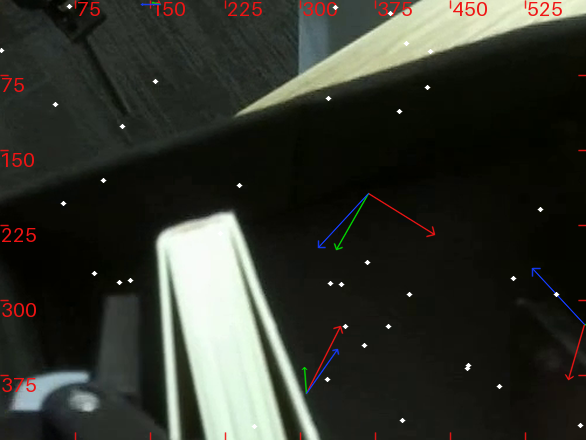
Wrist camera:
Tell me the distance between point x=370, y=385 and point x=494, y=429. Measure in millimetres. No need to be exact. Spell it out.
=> Thirty-two millimetres.
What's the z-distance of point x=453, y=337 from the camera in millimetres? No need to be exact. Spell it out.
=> Two hundred thirty-two millimetres.
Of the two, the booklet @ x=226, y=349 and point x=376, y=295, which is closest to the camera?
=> The booklet @ x=226, y=349.
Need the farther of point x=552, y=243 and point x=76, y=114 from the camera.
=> Point x=76, y=114.
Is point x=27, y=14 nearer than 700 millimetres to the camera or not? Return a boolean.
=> False
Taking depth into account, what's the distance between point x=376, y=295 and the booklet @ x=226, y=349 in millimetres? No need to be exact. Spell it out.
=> One hundred ten millimetres.
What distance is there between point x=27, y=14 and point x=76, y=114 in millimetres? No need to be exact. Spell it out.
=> One hundred eighty-one millimetres.
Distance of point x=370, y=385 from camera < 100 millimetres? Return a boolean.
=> False
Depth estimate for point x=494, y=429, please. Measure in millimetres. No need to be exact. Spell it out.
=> Two hundred twenty-four millimetres.
